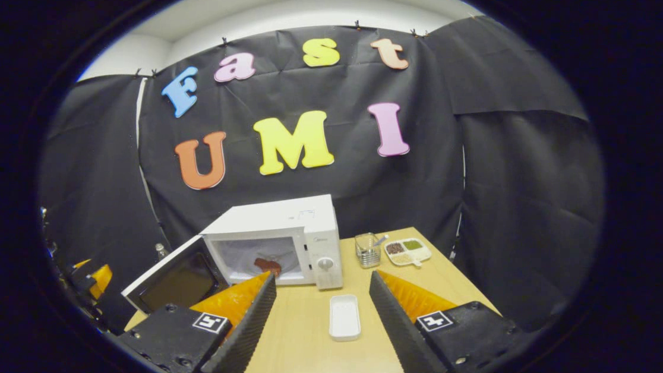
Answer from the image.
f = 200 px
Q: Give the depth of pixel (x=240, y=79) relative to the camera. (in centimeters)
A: around 76.6 centimeters
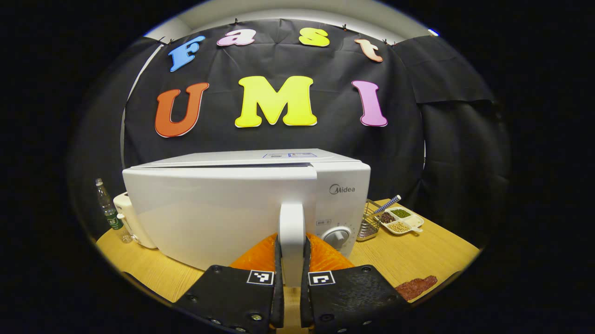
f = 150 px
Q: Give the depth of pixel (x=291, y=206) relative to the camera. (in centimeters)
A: around 13.3 centimeters
